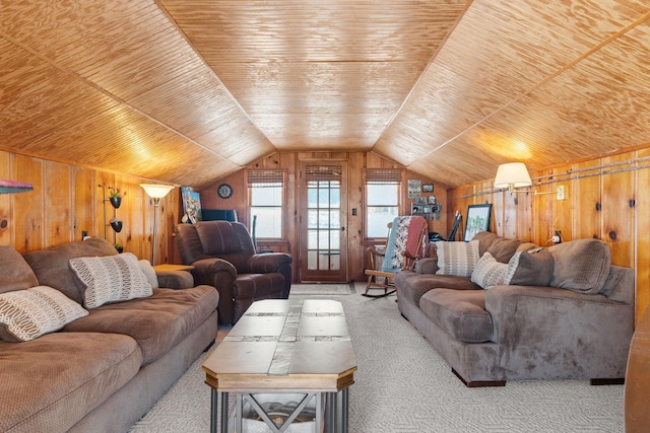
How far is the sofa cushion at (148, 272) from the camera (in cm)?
341.2
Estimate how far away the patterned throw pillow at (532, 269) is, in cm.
290.4
